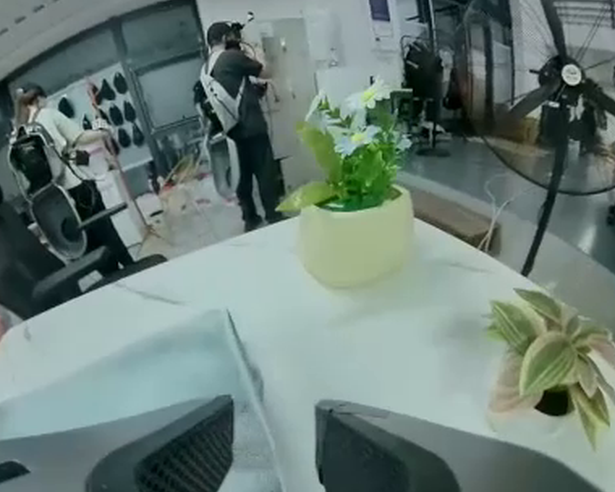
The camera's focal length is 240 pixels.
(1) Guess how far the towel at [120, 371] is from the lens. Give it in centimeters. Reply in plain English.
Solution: The distance between the lens and the towel at [120, 371] is 16.9cm.
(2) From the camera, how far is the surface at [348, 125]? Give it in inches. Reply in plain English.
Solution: The estimated depth of the surface at [348, 125] from the camera is 7.5in.
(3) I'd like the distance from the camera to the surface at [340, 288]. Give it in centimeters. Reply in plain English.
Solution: The range from the camera to the surface at [340, 288] is 24.3cm.
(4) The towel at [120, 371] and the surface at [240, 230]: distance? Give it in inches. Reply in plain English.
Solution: The towel at [120, 371] and the surface at [240, 230] are 83.4in apart.
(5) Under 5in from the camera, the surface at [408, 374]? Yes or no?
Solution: no
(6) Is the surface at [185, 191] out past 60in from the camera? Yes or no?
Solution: yes
